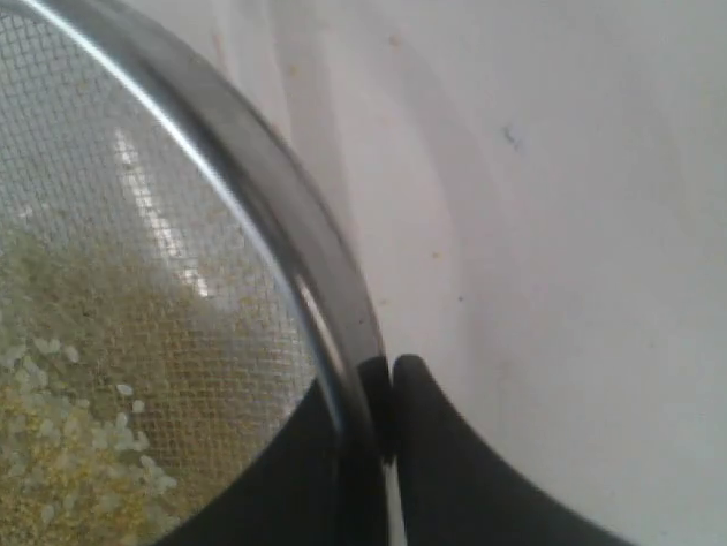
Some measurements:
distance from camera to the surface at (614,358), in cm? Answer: around 14.3 centimetres
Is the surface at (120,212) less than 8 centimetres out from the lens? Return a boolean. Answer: false
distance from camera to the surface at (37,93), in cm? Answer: around 13.3 centimetres
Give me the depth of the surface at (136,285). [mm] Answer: around 147 millimetres
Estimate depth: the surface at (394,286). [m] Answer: around 0.154 metres
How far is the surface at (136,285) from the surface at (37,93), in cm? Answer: around 5.1 centimetres
